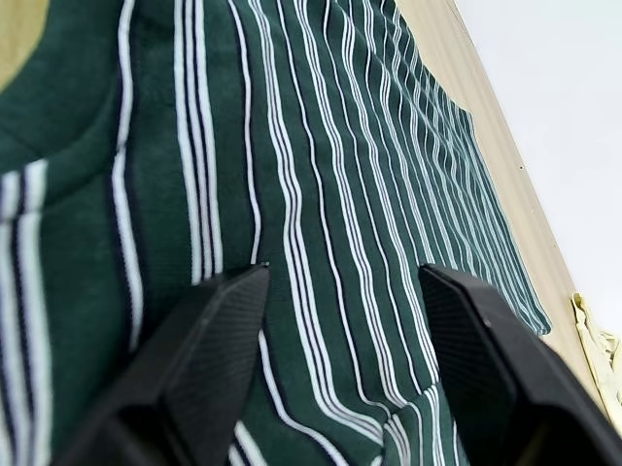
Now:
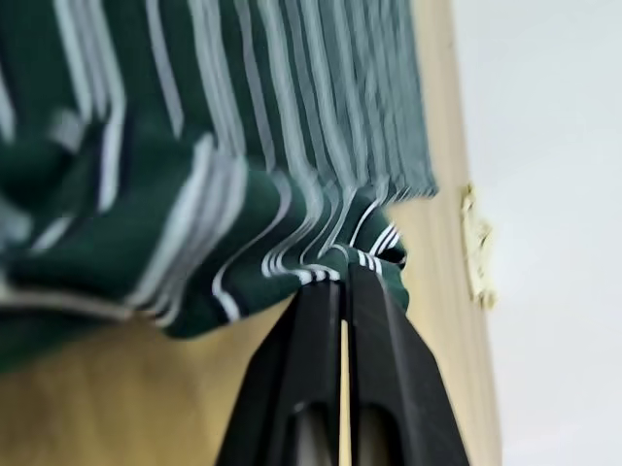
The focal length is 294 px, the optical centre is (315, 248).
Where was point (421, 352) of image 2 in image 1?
on the gripper
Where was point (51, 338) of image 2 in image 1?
out of view
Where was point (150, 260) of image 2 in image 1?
out of view
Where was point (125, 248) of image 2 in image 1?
out of view
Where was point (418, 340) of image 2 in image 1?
on the gripper
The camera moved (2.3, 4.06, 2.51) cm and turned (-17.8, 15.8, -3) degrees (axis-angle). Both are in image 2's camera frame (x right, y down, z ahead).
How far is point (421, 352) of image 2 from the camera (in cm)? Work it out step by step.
In image 1: it moves with the camera, so can't triangulate
Depth ≈ 6.4 cm
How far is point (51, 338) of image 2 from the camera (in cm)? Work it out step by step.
In image 1: out of view, so can't triangulate
Depth ≈ 7.0 cm
